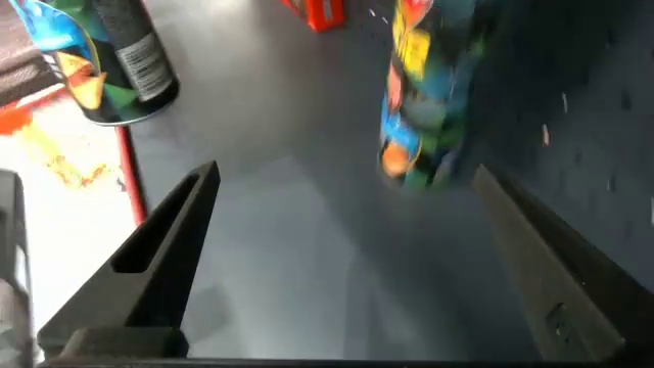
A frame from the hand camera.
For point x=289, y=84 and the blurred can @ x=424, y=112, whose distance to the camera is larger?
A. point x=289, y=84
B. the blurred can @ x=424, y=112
A.
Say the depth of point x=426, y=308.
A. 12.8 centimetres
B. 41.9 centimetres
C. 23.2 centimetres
C.
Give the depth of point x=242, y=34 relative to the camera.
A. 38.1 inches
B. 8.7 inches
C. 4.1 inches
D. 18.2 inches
D.
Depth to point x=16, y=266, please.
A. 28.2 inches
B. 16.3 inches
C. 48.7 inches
B.
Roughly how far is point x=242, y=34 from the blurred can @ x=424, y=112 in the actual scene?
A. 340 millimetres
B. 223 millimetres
A.
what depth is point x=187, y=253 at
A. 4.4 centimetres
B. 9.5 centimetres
B.
